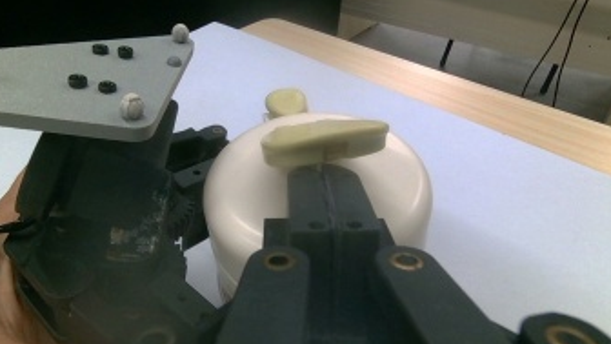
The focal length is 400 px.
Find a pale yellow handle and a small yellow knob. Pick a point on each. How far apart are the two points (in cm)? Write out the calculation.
Pale yellow handle: at (326, 139), depth ≈ 9.8 cm
Small yellow knob: at (286, 101), depth ≈ 17.5 cm
Offset across the image ≈ 2.5 cm
Depth offset = 17.5 − 9.8 = 7.7 cm
Total distance = √(offset across the image² + depth offset²) = √(2.5² + 7.7²) = 8.1 cm
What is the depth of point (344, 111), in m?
0.362
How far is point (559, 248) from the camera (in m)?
0.239
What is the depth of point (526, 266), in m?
0.231
